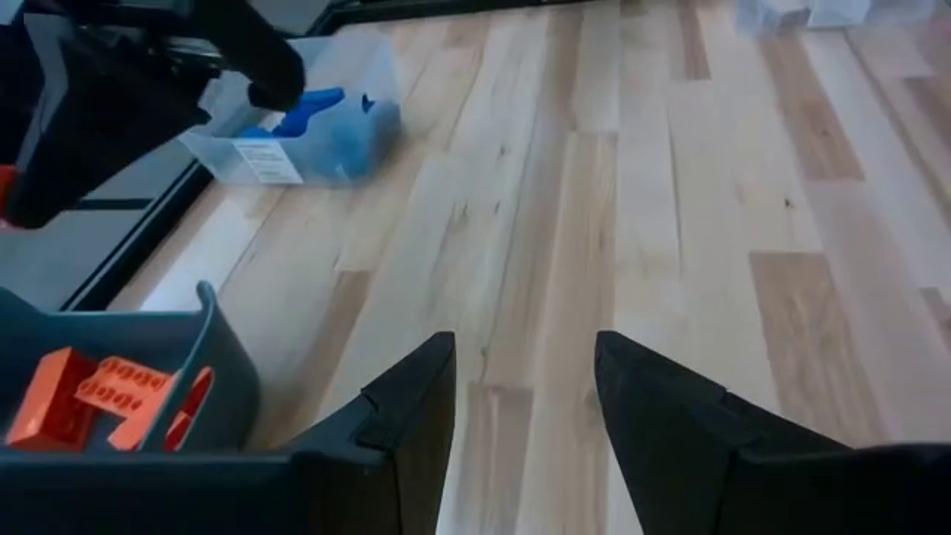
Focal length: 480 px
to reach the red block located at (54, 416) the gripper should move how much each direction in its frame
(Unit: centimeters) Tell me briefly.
27.3 centimeters left, 12.8 centimeters down and 14.8 centimeters forward to get there.

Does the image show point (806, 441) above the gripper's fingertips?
No.

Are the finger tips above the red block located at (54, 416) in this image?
Yes.

